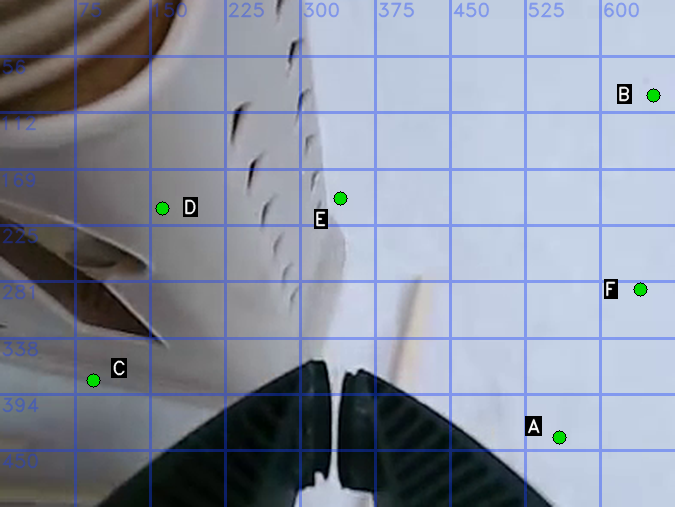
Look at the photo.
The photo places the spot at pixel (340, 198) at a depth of 26.9 cm.
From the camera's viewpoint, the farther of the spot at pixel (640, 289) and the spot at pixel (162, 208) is the spot at pixel (640, 289).
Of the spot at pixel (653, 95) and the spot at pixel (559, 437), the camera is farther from the spot at pixel (653, 95).
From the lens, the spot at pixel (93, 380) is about 24.9 cm away.
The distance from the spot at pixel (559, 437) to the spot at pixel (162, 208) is 15.6 cm.
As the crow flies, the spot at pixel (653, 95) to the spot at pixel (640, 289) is 7.5 cm.
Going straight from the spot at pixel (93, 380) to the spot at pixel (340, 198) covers 10.0 cm.
